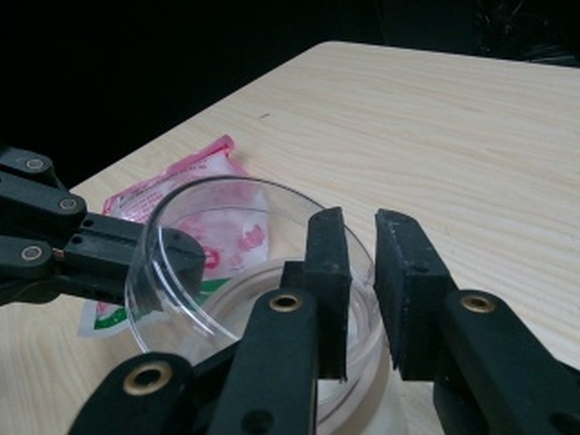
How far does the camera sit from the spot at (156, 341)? Roughly 98 mm.
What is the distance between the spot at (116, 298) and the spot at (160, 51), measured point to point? Looks like 1171 mm.
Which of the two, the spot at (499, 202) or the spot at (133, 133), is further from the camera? Probably the spot at (133, 133).
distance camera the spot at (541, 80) Somewhere near 385 mm.
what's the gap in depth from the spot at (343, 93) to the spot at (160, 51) Depth difference is 663 mm.
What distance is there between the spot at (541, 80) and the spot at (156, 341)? It's about 445 mm.
